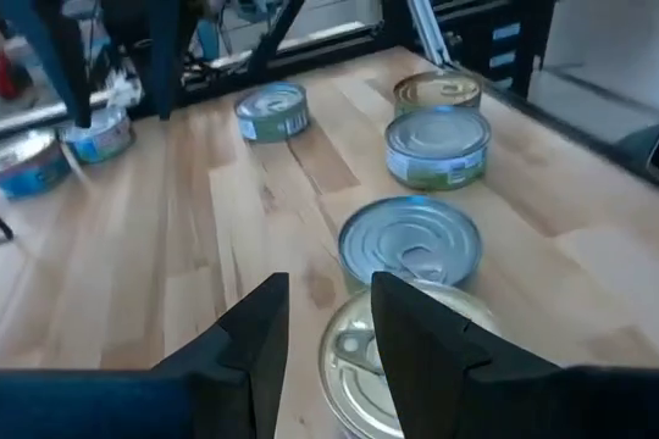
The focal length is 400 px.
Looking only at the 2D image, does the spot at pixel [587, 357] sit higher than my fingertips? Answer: No.
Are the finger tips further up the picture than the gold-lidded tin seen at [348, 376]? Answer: Yes.
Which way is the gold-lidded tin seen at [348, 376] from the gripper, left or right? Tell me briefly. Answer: I'd say right.
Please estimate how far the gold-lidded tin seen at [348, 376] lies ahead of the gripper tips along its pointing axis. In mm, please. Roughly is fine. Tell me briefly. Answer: 47 millimetres.
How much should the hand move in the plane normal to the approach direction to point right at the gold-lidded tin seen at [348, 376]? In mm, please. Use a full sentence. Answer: It's 12 millimetres to the right and 70 millimetres down in the gripper's frame.
